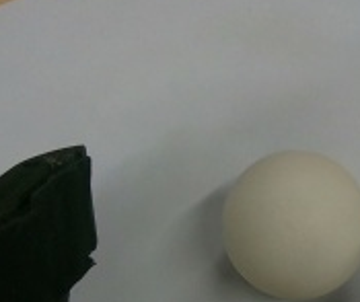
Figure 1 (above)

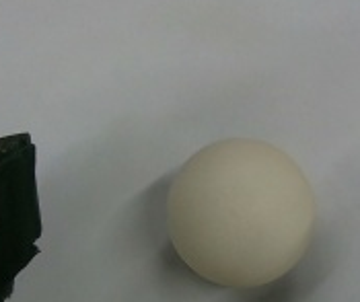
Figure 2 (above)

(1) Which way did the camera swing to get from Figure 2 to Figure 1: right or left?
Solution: left
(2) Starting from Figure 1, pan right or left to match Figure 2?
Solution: right
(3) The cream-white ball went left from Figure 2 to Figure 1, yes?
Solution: no
